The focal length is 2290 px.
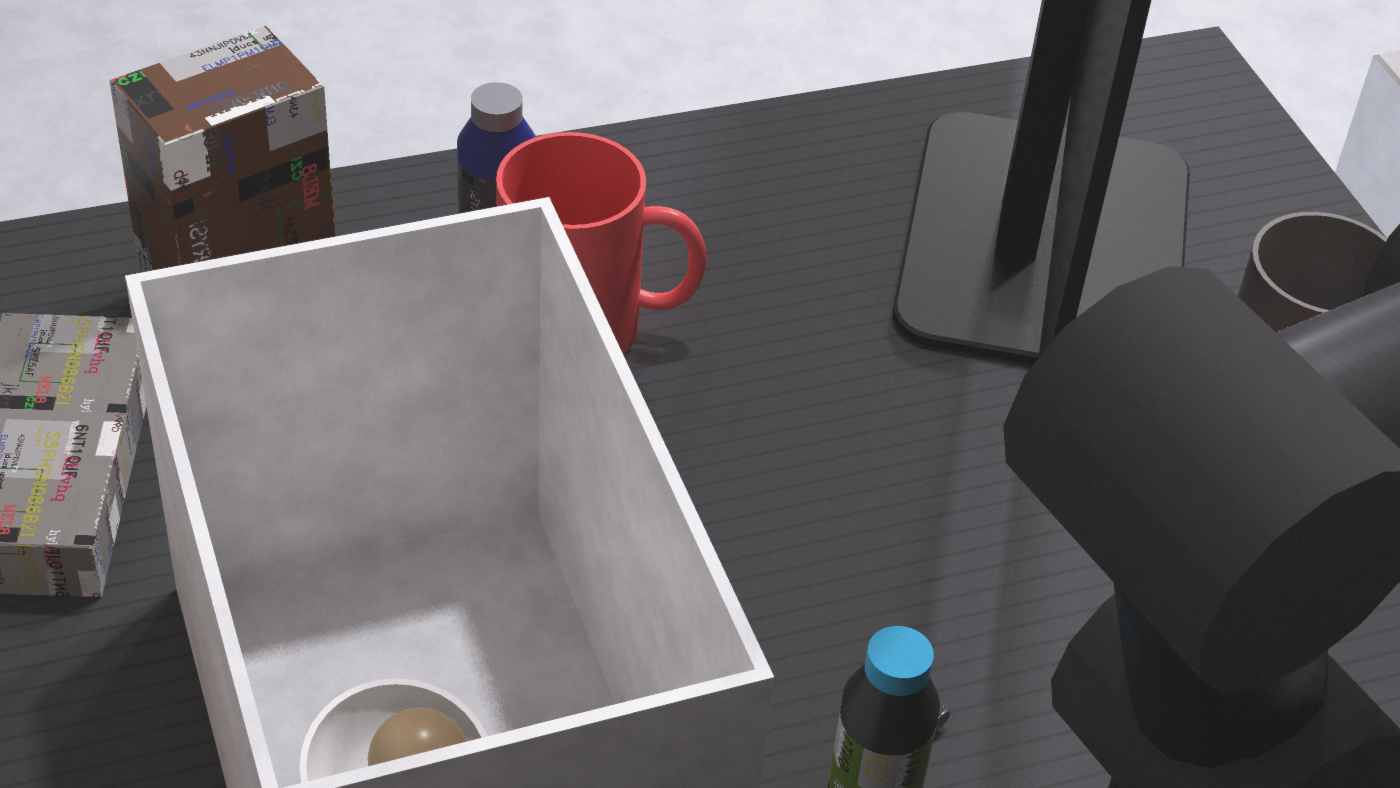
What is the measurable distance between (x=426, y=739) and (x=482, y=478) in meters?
0.21

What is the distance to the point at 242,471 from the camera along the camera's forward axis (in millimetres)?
1141

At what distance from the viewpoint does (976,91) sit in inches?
60.25

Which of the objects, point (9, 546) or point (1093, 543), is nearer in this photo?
point (1093, 543)

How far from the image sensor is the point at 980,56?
308.9 centimetres

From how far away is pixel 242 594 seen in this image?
1.19 meters

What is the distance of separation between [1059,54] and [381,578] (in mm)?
476

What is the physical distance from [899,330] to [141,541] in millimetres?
454

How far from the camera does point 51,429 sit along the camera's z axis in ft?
3.98

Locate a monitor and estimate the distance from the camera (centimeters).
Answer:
(1007, 234), 138.7 centimeters

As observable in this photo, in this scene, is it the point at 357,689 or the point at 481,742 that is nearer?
the point at 481,742

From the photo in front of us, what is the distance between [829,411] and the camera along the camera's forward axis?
131.1 cm

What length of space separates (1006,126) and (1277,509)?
0.78 m

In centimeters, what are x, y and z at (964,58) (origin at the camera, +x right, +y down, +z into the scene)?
(35.6, -45.1, 308.3)

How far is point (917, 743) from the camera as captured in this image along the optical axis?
41.56 inches

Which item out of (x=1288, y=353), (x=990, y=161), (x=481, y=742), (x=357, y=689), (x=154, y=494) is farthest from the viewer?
(x=990, y=161)

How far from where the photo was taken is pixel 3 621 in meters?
1.17

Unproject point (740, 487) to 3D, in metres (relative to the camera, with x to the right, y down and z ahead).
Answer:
(0.022, 0.052, 1.265)
